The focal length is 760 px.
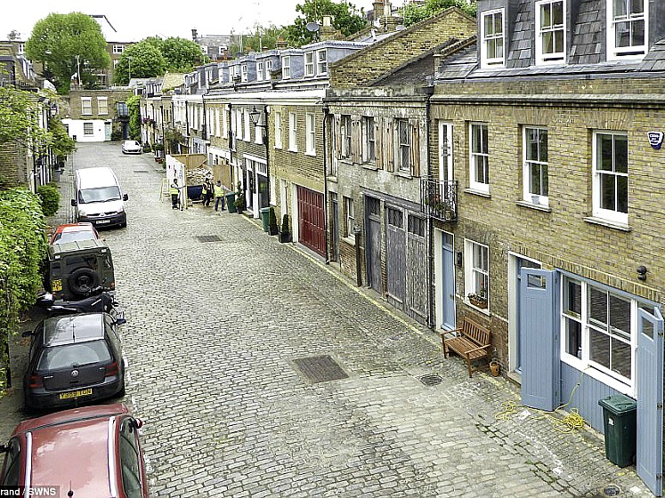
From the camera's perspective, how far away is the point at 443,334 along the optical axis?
52.9 ft

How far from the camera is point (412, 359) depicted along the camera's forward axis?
16296mm

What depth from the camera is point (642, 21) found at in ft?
36.8

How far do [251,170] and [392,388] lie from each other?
24.1 meters

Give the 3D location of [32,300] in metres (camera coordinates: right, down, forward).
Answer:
(-6.35, 1.08, 15.94)

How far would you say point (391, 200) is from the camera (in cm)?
2011

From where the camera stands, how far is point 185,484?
11217 mm

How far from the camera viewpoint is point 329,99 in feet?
79.8

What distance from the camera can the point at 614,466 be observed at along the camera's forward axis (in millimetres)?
11019

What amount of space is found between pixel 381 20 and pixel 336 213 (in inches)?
493

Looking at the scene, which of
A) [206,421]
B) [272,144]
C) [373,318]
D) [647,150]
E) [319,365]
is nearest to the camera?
[647,150]

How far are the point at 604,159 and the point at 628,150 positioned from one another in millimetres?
741

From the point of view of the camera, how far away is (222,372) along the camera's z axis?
15.9m

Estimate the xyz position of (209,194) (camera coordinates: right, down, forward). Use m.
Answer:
(-6.69, -2.98, 41.10)

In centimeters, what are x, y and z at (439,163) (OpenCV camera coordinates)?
(246, -198, 1741)

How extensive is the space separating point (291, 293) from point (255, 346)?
496 cm

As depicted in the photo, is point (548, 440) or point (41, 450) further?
point (548, 440)

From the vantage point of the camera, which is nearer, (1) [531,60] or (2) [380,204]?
(1) [531,60]

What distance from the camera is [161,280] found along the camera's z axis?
24252 millimetres

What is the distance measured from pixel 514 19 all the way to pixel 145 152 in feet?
220

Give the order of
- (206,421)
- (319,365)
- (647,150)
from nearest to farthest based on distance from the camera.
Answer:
(647,150) < (206,421) < (319,365)

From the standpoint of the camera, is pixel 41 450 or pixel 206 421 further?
pixel 206 421

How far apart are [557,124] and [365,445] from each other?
6.22m
